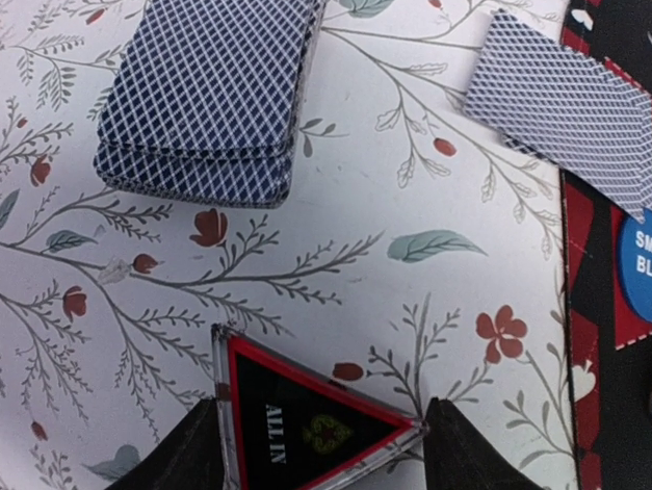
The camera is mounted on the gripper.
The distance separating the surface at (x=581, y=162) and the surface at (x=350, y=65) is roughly 4 inches.
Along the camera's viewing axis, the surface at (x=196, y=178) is 4 inches out.
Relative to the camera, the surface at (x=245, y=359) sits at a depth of 4 inches.
